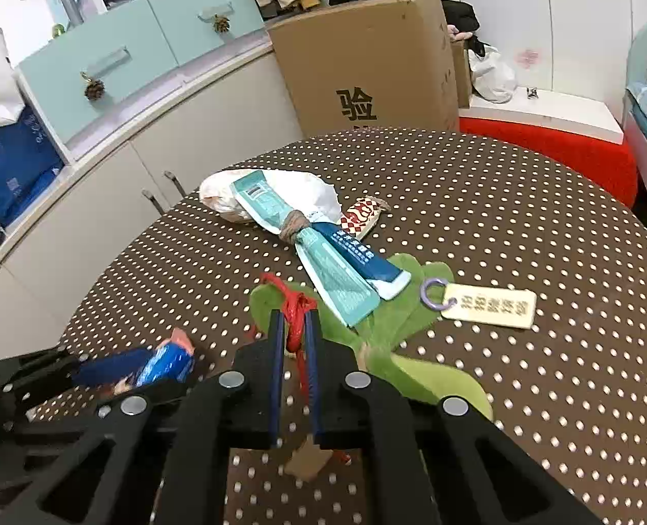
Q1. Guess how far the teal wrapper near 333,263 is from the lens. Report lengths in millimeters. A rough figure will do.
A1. 197 mm

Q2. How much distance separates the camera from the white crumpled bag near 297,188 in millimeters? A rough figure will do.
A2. 243 mm

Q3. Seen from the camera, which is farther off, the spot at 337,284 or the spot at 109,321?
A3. the spot at 109,321

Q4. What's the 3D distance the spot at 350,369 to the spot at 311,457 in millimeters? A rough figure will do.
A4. 89 mm

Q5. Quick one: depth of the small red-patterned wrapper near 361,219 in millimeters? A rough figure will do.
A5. 234 mm

